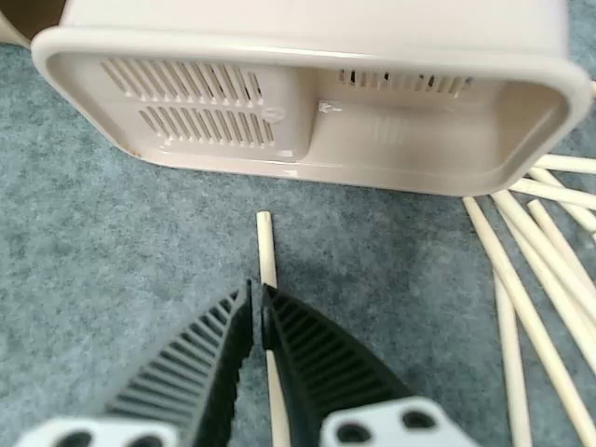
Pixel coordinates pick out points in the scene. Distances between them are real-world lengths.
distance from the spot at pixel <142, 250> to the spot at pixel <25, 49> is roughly 11.0 centimeters
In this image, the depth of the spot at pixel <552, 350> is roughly 14.3 centimeters.
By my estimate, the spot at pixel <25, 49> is 18.5 centimeters from the camera.
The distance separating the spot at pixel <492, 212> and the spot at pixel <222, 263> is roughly 10.4 centimeters.
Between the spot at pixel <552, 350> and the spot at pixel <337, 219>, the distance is 8.6 centimeters.
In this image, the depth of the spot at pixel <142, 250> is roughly 15.9 centimeters.
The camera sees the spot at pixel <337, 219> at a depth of 16.1 centimeters.
